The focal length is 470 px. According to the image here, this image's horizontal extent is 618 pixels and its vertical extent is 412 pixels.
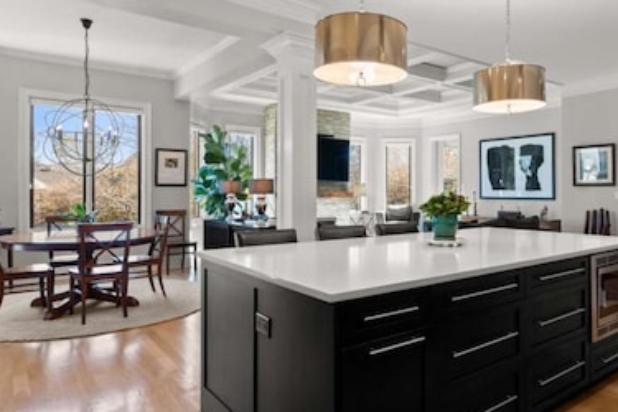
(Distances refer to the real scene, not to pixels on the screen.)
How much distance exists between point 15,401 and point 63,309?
2.00 metres

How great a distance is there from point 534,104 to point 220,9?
2638mm

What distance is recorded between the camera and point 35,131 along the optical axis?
22.7ft

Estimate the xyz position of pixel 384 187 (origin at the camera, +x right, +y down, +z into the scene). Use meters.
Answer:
(1.76, -0.44, 10.49)

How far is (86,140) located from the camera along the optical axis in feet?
22.3

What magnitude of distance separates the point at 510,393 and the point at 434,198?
1248 millimetres

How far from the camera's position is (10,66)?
6.66m

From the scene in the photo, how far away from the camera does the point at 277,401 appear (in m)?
1.95

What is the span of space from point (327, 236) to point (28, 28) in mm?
4414

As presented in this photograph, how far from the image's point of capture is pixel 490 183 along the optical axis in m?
9.08

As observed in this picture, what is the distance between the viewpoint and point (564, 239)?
122 inches

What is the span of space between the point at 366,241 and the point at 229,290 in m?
1.23

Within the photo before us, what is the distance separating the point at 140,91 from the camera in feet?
24.4

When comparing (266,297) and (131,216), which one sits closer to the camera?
(266,297)

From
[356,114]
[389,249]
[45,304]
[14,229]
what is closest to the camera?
[389,249]

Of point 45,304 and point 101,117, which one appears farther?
point 101,117

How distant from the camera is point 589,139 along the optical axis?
690 centimetres

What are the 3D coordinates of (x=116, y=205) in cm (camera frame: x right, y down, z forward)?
(-277, -3, 742)

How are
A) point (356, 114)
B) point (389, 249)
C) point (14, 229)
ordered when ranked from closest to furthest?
point (389, 249)
point (14, 229)
point (356, 114)

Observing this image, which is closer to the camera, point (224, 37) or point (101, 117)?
point (224, 37)

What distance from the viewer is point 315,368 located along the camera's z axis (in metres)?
1.71

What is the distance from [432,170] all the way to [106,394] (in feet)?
27.6

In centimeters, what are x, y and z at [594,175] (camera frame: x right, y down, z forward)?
(446, -48, 682)
